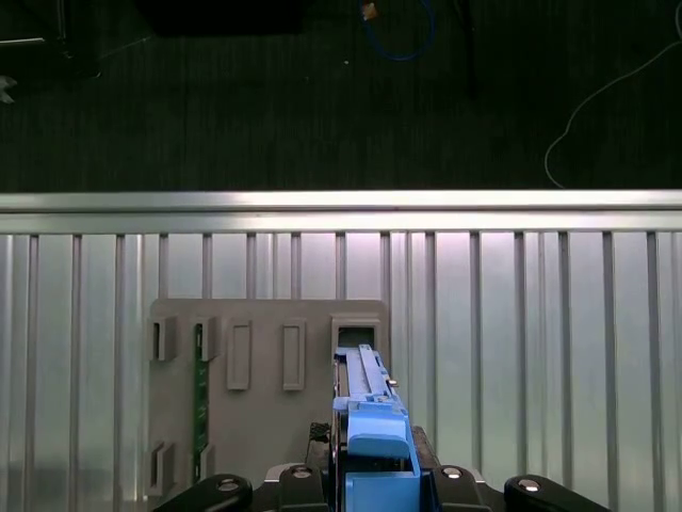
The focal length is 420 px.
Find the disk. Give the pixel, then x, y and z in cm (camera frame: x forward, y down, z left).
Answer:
(367, 412), at (13.4, 4.8, -0.8)

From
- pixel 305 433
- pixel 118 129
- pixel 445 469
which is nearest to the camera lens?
pixel 445 469

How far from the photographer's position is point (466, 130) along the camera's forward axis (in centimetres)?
116.5

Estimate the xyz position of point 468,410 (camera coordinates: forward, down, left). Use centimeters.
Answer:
(37.0, 13.1, -11.2)

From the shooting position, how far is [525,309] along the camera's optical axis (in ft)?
1.222

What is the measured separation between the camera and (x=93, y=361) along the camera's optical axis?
371 millimetres

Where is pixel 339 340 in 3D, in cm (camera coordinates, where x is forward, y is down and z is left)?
(34.4, 6.5, 0.2)

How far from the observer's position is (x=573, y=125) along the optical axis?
3.844 ft

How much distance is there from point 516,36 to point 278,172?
2.549 feet

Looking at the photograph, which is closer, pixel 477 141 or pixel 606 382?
pixel 606 382

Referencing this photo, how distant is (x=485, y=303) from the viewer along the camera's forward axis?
373 mm

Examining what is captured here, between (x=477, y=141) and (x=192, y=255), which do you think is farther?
(x=477, y=141)

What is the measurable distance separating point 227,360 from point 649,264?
0.382 metres

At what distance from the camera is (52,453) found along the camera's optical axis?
1.213 feet

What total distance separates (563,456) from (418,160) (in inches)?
35.77

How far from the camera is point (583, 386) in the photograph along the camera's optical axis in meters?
0.370

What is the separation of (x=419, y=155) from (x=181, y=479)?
997mm

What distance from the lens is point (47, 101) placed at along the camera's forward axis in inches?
46.28
